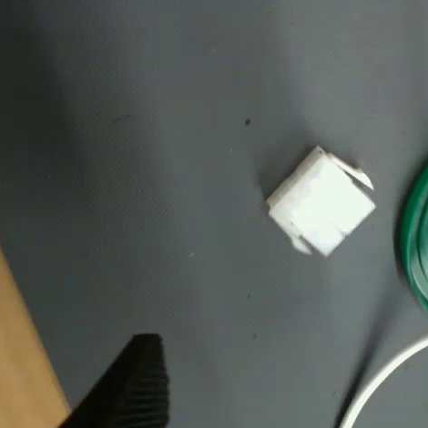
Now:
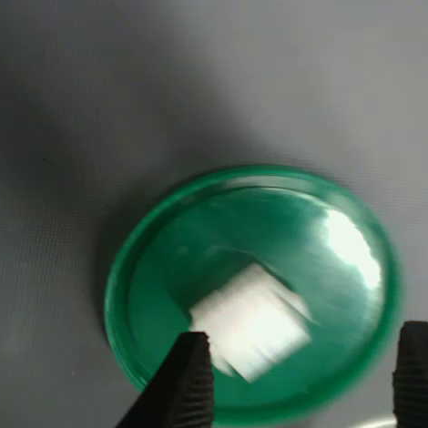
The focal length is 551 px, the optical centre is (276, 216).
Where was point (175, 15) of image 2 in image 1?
out of view
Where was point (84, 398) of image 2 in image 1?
[350, 259]
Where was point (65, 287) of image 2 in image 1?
[400, 146]
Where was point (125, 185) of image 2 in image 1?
out of view
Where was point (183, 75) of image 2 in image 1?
out of view
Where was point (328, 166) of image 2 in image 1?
out of view
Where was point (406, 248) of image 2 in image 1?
out of view
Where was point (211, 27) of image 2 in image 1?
out of view
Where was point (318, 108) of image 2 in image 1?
out of view
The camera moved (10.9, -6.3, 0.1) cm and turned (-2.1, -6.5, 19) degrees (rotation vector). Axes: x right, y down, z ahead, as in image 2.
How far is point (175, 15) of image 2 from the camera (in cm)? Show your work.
Same point in image 1: out of view, so can't triangulate
Depth ≈ 13.9 cm
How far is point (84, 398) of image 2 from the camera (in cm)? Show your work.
Same point in image 1: (350, 259)
Lens distortion: small
Without the rotation = (350, 259) rotated by (2.1, 6.5, -19) degrees = (421, 202)
Parallax in x = 421 - 84 = 337 px
Pixels from centre = 421 - 276 = 145 px
Depth = (focal length · move right - pixels from centre · move ahead) / parallax = (551 · 10.9 - 145 · 0.1) / 337 = (6005.9 - 14.5) / 337 = 5991.4 / 337 = 17.8 cm
